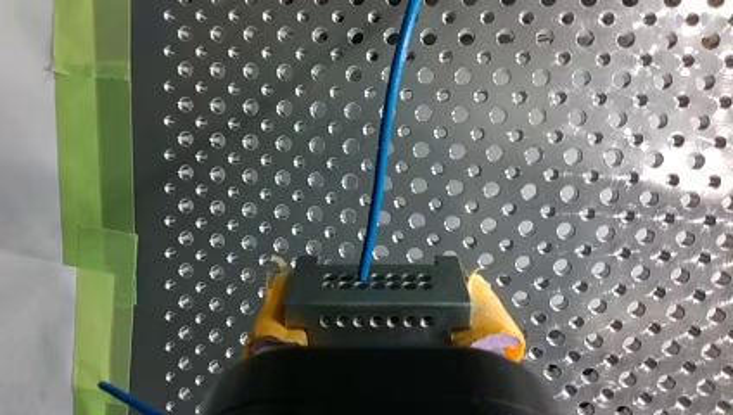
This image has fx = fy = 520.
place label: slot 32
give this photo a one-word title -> perforated
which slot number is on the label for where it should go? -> it should go in slot 32.
Find the distance between the spot at (x=197, y=263) and the camera. Answer in cm. -> 32.1 centimeters or so.
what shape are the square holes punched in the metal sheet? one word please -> round
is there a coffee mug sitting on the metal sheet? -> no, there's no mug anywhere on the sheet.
The spot at (x=452, y=383) vs the point near (x=377, y=300), which is nearer the lens? -> That would be the spot at (x=452, y=383).
